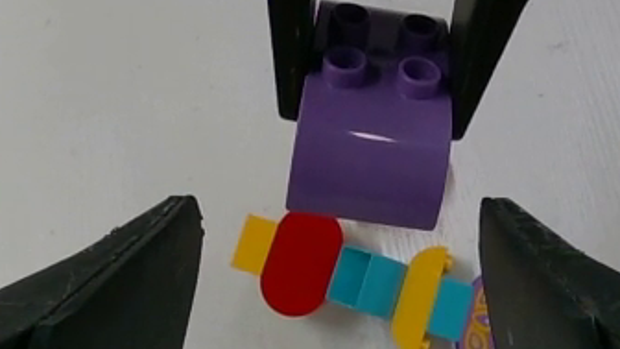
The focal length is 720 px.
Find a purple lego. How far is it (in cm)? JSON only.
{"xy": [369, 159], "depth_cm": 14.7}
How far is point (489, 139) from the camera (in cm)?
45.3
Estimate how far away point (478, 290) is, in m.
0.397
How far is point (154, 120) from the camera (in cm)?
52.6
